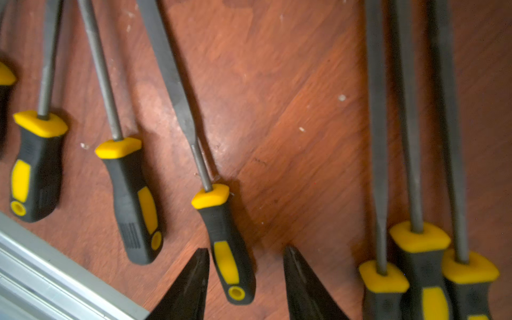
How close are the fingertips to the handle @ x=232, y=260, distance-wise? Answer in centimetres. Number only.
1.5
